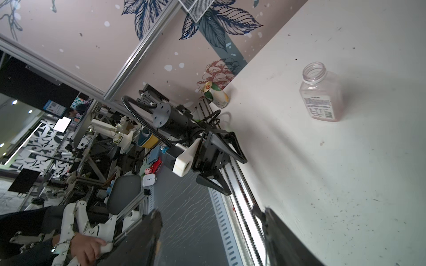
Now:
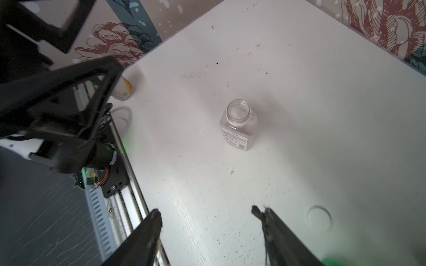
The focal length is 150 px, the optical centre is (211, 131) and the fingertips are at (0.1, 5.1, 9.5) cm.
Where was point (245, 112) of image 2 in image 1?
[320, 69]
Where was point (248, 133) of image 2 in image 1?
[327, 90]
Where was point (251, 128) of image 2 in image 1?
[328, 82]
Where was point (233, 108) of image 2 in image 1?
[309, 72]
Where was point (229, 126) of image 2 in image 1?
[308, 89]
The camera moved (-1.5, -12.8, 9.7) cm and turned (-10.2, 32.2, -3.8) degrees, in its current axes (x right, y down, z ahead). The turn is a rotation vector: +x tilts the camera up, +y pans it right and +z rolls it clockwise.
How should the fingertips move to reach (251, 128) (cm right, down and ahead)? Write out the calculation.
Same point in image 1: (328, 82)
Lens distortion: small, but non-square pixels can throw off triangulation
Depth ≈ 25.1 cm
Right of the camera = (x - centre x) · depth / focal length = (251 - 211) · 25.1 / 150 = 6.7 cm
Down from the camera = (y - centre y) · depth / focal length = (128 - 131) · 25.1 / 150 = -0.5 cm
From the fingertips = (right, down, depth) - fingertips = (6.7, -0.5, 25.1) - (0.1, 5.1, 9.5) = (6.6, -5.6, 15.6) cm
Would closing now pinch that exact spot? no
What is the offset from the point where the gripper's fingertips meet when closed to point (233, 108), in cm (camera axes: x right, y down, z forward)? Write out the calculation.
Same point in image 1: (309, 72)
Lens distortion: small
Corrected for the turn = (309, 72) rotated by (10.2, -32.2, 3.8) degrees = (221, 56)
Shift in y = 56 - 108 = -52 px
Pixels from centre = 56 - 131 = -75 px
Depth = (focal length · move down - pixels from centre · move ahead) / shift = (150 · (-12.8) - (-75) · 9.7) / (-52) = (-1920 - (-727.5)) / (-52) = -1192.5 / (-52) = 22.9 cm
Right of the camera ≈ 3.3 cm
Down from the camera ≈ -3.2 cm
From the fingertips = (right, down, depth) - fingertips = (3.3, -3.2, 22.9) - (0.1, 5.1, 9.5) = (3.2, -8.3, 13.4) cm
Would closing now pinch that exact spot? no
